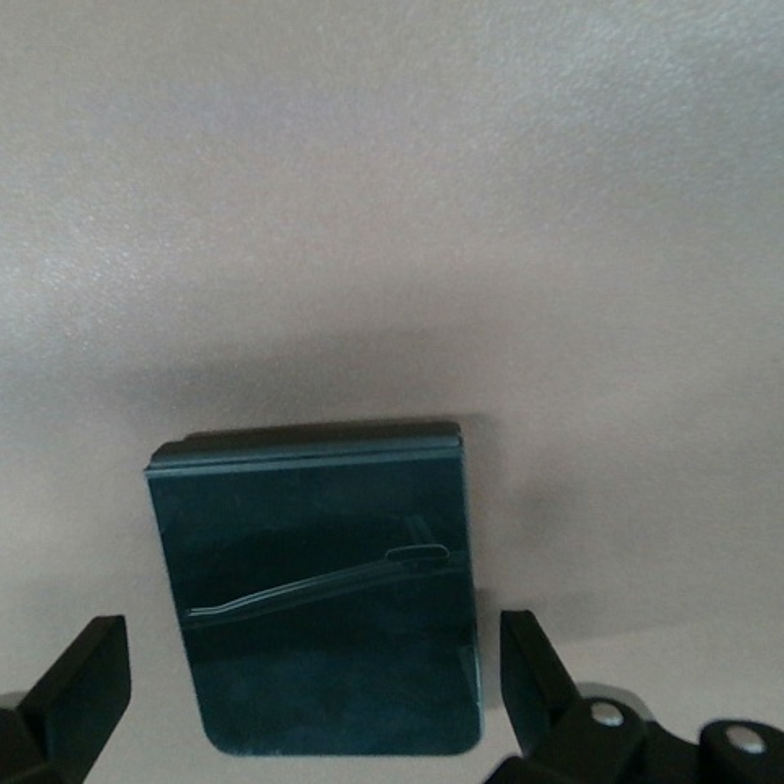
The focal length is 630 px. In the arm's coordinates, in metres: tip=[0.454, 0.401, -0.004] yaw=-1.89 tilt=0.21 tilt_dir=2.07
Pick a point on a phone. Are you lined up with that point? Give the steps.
Phone: at (320, 596)
Where the gripper would land: (315, 624)
Offset right in the picture ≈ 0.007 m
Offset up in the picture ≈ 0.024 m
Picture right, in the arm's axes = (cos(yaw), sin(yaw)) = (cos(-1.89), sin(-1.89)) = (-0.314, -0.949)
Picture up, in the arm's axes = (-sin(yaw), cos(yaw)) = (0.949, -0.314)
Move = offset right × picture right + offset up × picture up = 0.007 × (-0.314, -0.949) + 0.024 × (0.949, -0.314) = (0.021, -0.014) m
Goal = tip + move = (0.454, 0.401) + (0.021, -0.014) = (0.475, 0.387) m
Length of the move = √(0.021² + (-0.014)²) = 0.025 m
Lined up (within 0.02 m)? 0.025 ≥ 0.02, so no
